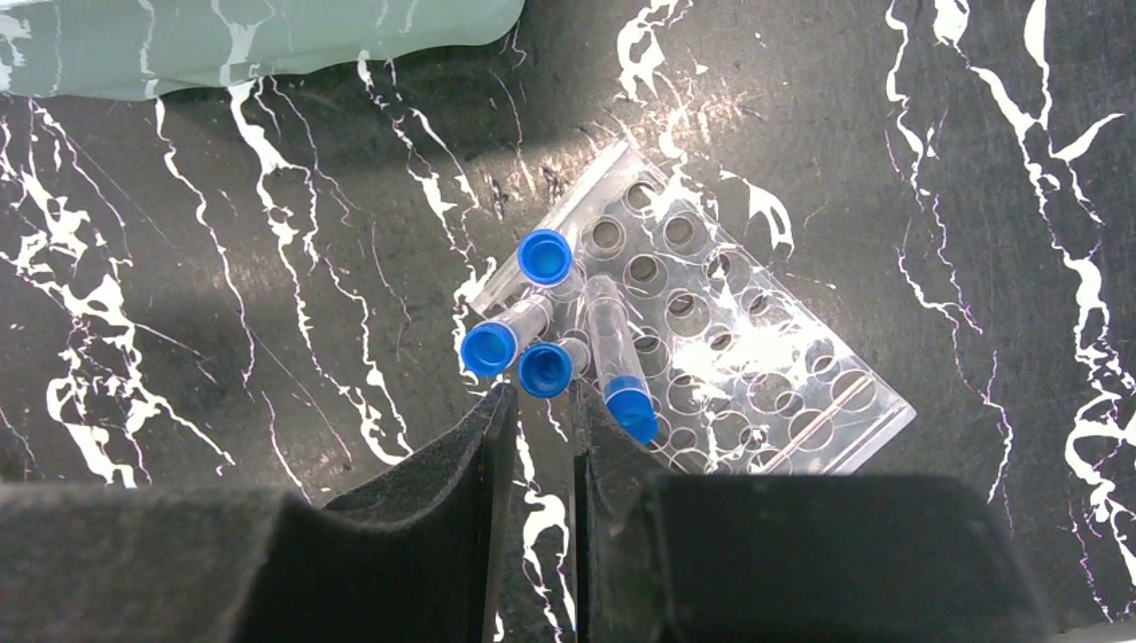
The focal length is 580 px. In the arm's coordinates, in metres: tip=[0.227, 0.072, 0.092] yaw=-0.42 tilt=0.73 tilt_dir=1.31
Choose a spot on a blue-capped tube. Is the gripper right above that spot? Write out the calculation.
Blue-capped tube: pixel (499, 338)
Spot straight below the gripper: (573, 341)
Error right in the picture ≈ -0.010 m
Error up in the picture ≈ 0.015 m
Picture right, in the arm's axes = (cos(yaw), sin(yaw)) = (cos(-0.42), sin(-0.42)) = (0.913, -0.408)
Picture up, in the arm's axes = (-sin(yaw), cos(yaw)) = (0.408, 0.913)
Move = error right * picture right + error up * picture up = -0.010 * (0.913, -0.408) + 0.015 * (0.408, 0.913) = (-0.003, 0.018) m
New position = tip + move = (0.227, 0.072) + (-0.003, 0.018) = (0.224, 0.090) m
Length of the move = sqrt((-0.003)^2 + 0.018^2) = 0.018 m
Lined up (within 0.02 m)? 0.018 < 0.02, so yes
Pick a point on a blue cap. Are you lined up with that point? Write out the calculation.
Blue cap: pixel (545, 251)
Spot straight below the gripper: (573, 341)
Error right in the picture ≈ 0.002 m
Error up in the picture ≈ 0.037 m
Picture right, in the arm's axes = (cos(yaw), sin(yaw)) = (cos(-0.42), sin(-0.42)) = (0.913, -0.408)
Picture up, in the arm's axes = (-sin(yaw), cos(yaw)) = (0.408, 0.913)
Move = error right * picture right + error up * picture up = 0.002 * (0.913, -0.408) + 0.037 * (0.408, 0.913) = (0.017, 0.033) m
New position = tip + move = (0.227, 0.072) + (0.017, 0.033) = (0.244, 0.105) m
Length of the move = sqrt(0.017^2 + 0.033^2) = 0.037 m
Lined up (within 0.02 m)? 0.037 >= 0.02, so no
